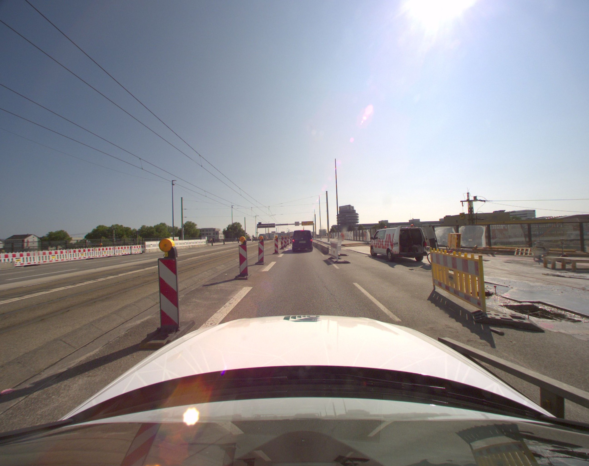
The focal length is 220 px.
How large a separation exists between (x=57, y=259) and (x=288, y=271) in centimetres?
2117

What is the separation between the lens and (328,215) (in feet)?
140

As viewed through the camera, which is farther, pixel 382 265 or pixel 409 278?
pixel 382 265

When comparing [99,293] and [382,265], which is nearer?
[99,293]

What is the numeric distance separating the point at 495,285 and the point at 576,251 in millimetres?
11122

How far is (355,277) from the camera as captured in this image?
304 inches

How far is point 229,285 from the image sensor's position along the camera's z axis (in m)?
7.17

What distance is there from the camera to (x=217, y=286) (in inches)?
266

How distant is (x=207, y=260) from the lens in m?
13.1

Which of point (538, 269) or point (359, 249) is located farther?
point (359, 249)

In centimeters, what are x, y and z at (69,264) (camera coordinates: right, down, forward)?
(-1720, 243, 1657)

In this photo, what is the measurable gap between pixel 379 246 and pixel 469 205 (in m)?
20.7

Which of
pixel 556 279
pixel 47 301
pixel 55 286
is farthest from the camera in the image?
pixel 556 279

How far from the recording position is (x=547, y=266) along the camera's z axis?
10.8 m

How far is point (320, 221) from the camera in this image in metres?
60.6

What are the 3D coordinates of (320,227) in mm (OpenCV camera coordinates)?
(6003, -1091, 60636)

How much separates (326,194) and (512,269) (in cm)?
3425

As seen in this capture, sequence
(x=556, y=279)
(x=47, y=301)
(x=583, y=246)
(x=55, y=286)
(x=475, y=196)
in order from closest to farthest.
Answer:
1. (x=47, y=301)
2. (x=55, y=286)
3. (x=556, y=279)
4. (x=583, y=246)
5. (x=475, y=196)

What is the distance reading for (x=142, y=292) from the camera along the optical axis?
549cm

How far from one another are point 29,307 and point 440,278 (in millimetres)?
9339

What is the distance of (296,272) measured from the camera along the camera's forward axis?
884cm

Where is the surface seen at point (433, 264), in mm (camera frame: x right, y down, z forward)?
(3594, 857, 5881)

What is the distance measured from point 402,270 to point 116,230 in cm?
6822
